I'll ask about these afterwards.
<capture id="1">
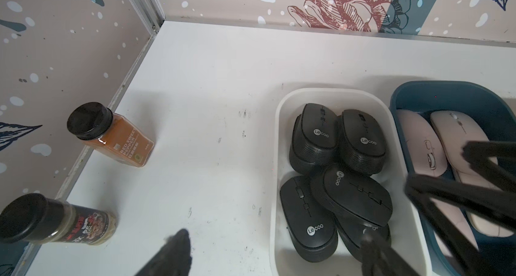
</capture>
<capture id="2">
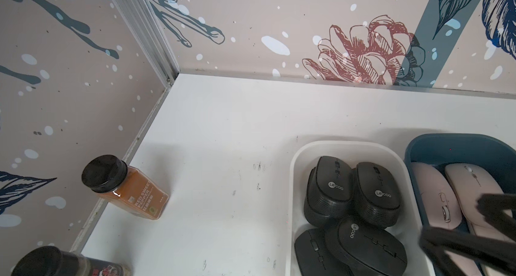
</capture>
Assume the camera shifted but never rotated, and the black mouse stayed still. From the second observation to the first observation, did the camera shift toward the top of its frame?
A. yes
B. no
B. no
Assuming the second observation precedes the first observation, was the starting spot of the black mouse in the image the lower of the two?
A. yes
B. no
A. yes
